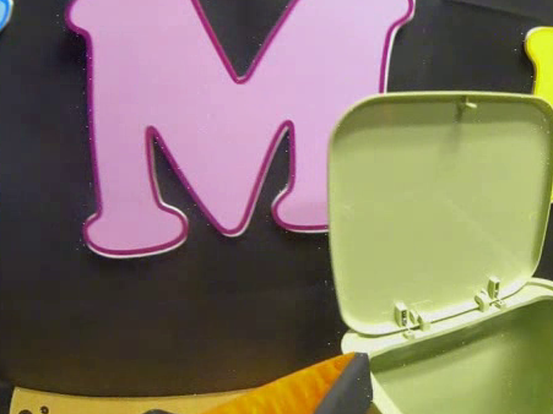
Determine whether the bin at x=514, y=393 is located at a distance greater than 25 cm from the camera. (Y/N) Y
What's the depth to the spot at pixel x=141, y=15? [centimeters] 32.0 cm
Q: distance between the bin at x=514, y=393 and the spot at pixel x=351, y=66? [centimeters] 42.7 cm
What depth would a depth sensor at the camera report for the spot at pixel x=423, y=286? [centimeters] 27.0 cm
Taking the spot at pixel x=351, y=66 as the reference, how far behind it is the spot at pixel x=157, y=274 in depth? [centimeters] 5.5 cm
